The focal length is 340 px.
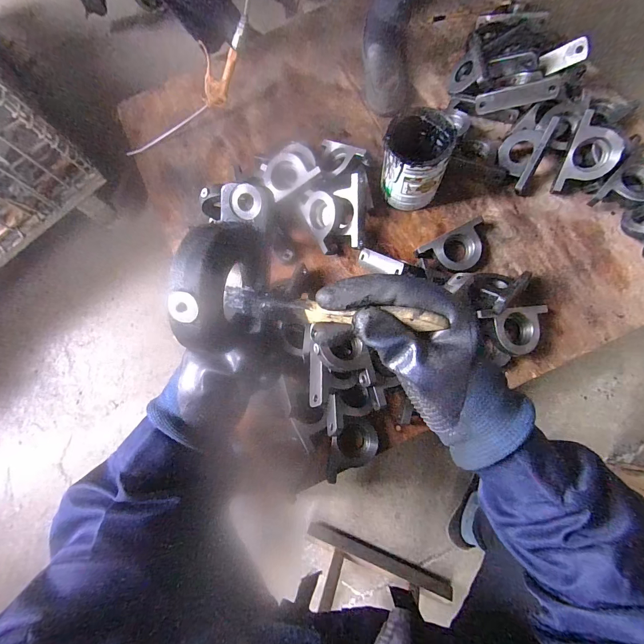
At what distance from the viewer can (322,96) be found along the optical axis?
84.5 centimetres

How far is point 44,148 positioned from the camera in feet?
2.30

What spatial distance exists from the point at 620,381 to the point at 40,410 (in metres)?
1.35

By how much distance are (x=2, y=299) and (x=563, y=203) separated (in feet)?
4.64

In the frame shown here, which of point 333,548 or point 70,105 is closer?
point 333,548

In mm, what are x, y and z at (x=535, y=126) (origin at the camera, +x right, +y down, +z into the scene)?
(454, -418, 716)

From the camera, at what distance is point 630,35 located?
90.2cm

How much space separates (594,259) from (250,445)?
30.87 inches

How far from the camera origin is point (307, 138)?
2.716 ft

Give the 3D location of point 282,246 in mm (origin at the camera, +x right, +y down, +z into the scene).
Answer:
(-86, -167, 740)

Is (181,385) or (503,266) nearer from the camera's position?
(181,385)

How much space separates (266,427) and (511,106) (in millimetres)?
847

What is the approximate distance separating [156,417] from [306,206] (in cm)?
56.9

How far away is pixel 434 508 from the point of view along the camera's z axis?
2.280 ft

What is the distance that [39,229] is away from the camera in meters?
0.79

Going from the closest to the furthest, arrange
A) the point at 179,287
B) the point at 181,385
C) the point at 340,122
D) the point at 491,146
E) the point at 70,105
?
1. the point at 179,287
2. the point at 181,385
3. the point at 491,146
4. the point at 340,122
5. the point at 70,105

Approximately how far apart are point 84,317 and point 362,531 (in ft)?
2.90

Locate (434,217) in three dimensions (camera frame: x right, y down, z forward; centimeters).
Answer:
(24.9, -23.1, 74.3)

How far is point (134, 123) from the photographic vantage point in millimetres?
864

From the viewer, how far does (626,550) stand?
0.21m

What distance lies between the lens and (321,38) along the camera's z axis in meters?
0.88

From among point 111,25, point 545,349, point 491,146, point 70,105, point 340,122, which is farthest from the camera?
point 70,105

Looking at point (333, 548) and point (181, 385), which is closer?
point (181, 385)
